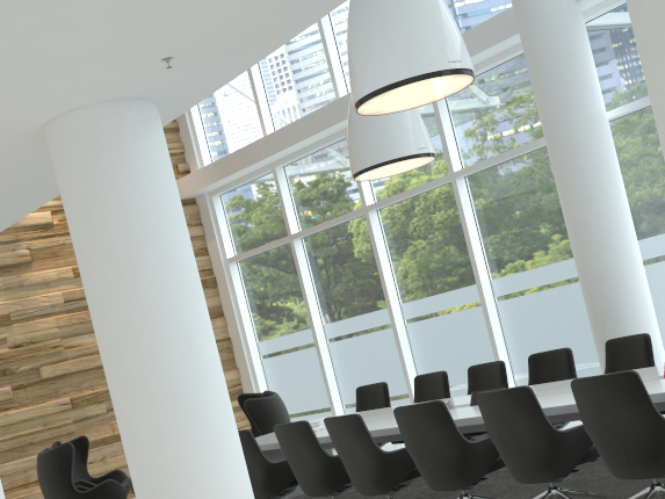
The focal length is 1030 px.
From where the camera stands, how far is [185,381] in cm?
555

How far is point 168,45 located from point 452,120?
27.6 ft

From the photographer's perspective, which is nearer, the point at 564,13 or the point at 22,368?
the point at 564,13

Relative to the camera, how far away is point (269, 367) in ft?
53.0

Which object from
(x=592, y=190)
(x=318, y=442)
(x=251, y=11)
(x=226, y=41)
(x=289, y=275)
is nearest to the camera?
(x=251, y=11)

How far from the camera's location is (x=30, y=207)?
792 centimetres

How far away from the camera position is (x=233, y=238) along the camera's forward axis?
645 inches

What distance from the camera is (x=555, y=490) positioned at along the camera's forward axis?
267 inches

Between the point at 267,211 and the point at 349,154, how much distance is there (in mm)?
5301

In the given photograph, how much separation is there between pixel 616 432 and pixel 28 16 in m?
3.99

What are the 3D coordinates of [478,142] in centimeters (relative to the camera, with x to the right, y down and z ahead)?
(177, -129, 1285)

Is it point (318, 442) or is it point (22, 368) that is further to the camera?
point (22, 368)

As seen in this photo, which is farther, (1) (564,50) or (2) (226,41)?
(1) (564,50)

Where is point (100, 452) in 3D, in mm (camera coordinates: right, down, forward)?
(-3367, 2925, 14583)

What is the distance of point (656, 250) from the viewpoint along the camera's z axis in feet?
36.8

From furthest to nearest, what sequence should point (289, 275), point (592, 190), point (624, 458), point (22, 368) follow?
point (289, 275)
point (22, 368)
point (592, 190)
point (624, 458)

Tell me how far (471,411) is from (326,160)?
7287mm

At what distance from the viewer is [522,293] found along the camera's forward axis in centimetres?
1260

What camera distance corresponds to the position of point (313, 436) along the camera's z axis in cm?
821

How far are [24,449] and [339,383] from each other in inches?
181

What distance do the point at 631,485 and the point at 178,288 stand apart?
3.74 meters

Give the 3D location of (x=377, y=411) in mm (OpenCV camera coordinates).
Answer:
(458, 1630, 10300)

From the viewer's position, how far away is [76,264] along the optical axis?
1506 cm
